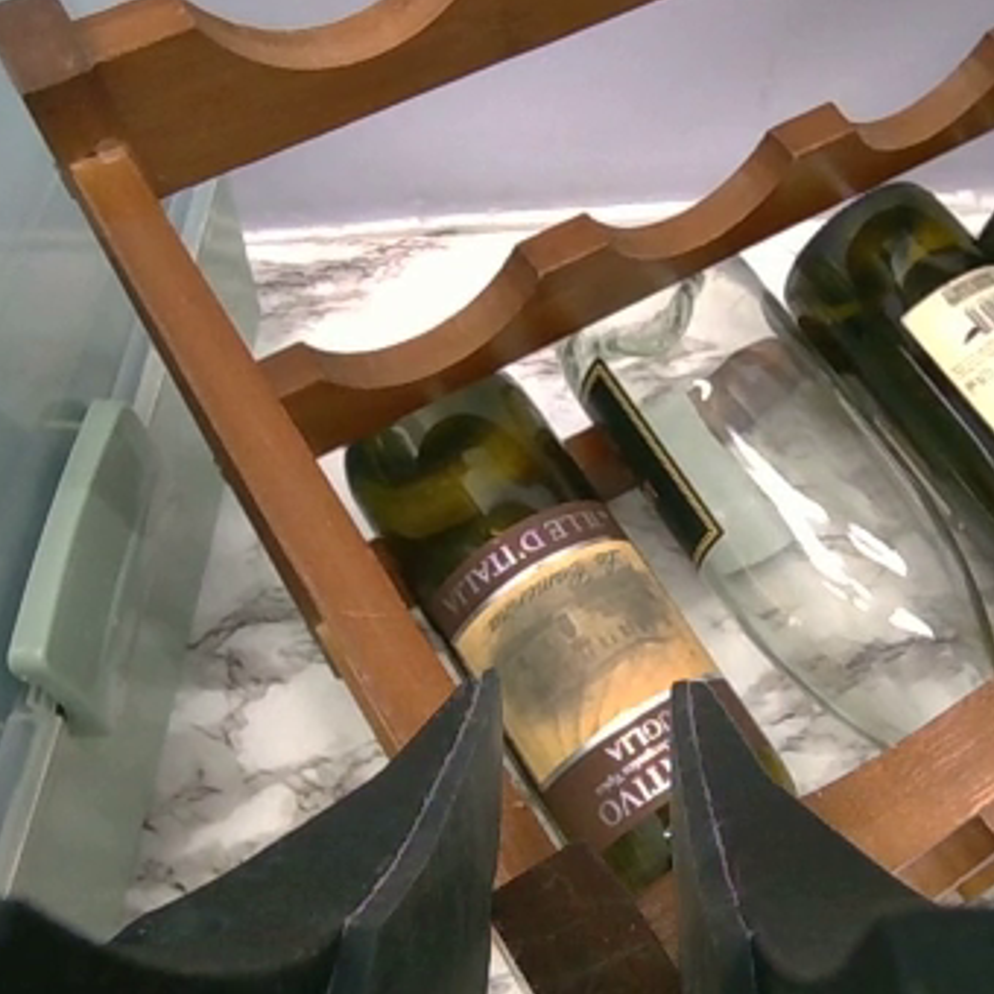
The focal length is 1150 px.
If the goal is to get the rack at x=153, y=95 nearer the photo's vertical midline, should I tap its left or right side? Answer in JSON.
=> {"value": "left"}
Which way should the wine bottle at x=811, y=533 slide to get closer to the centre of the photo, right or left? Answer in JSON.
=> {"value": "left"}
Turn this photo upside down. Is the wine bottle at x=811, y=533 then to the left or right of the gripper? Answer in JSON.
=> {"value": "left"}
